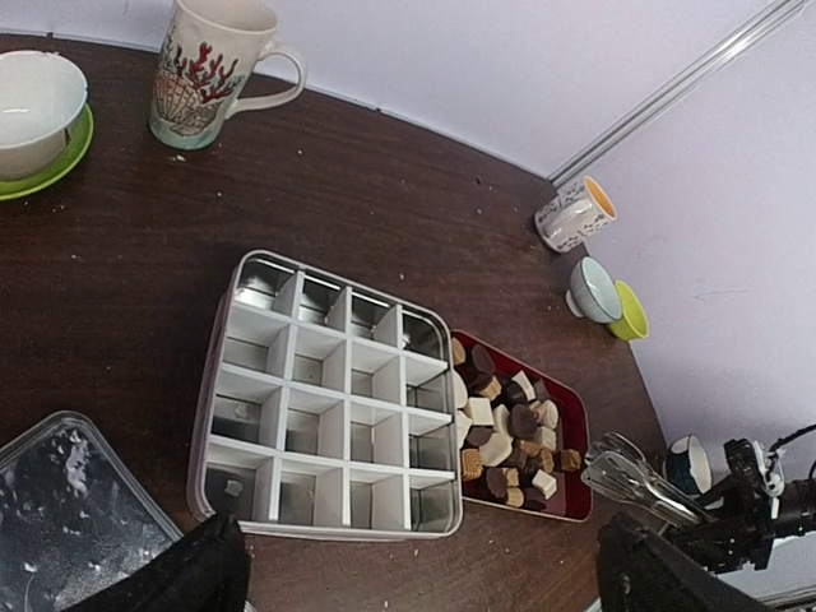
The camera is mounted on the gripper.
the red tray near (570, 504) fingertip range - 16.6 in.
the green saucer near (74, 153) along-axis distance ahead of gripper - 8.5 in.
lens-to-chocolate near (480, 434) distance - 15.3 in.
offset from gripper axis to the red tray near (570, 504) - 6.7 in right, 11.4 in down.
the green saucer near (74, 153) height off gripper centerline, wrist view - 4.1 in up.
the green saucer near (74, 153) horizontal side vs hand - Left.
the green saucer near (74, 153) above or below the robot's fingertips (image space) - Above.
